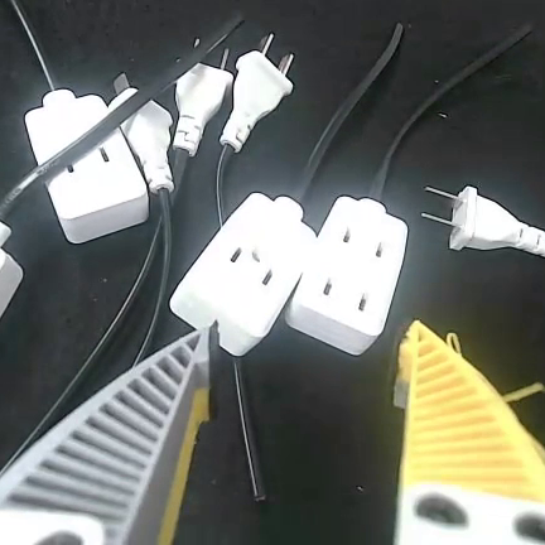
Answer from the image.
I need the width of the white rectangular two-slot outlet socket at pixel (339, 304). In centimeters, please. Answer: 2.9 cm
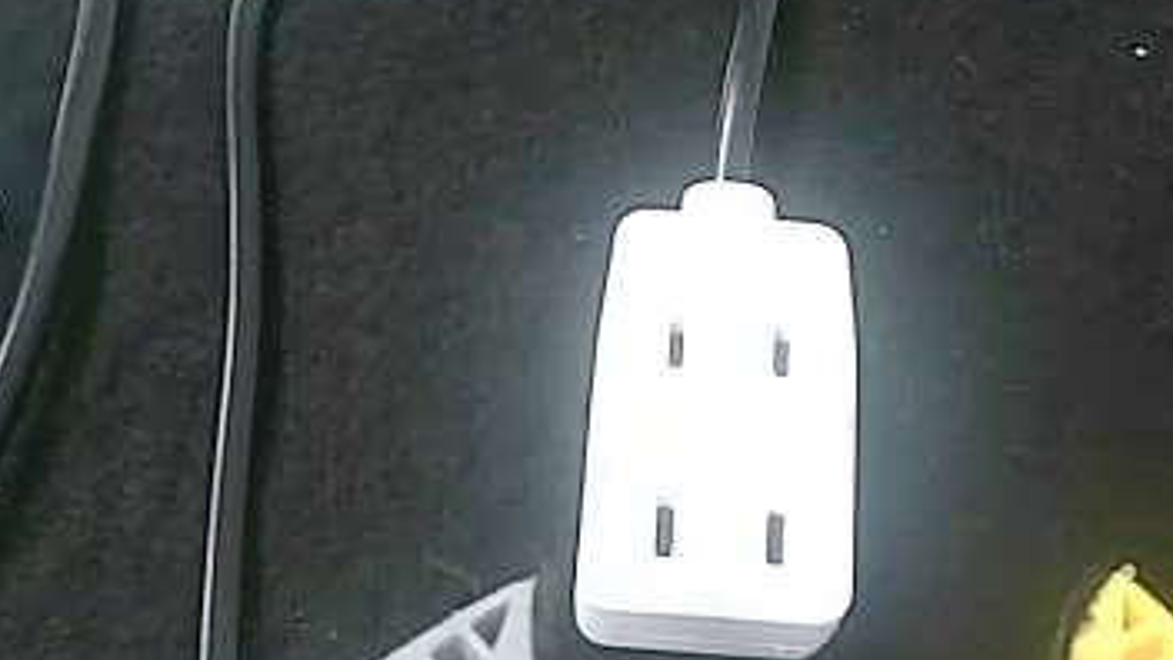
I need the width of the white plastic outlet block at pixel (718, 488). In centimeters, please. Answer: 2.9 cm
